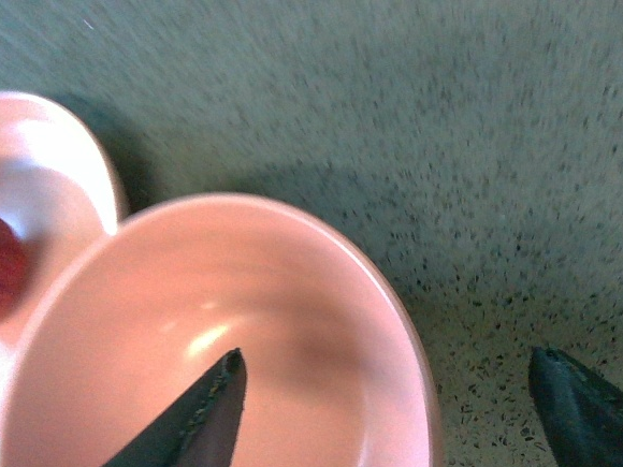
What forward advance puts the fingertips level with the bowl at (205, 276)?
roughly 2.7 in
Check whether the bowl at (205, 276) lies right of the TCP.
no
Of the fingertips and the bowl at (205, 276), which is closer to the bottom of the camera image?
the fingertips
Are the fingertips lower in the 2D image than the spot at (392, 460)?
no
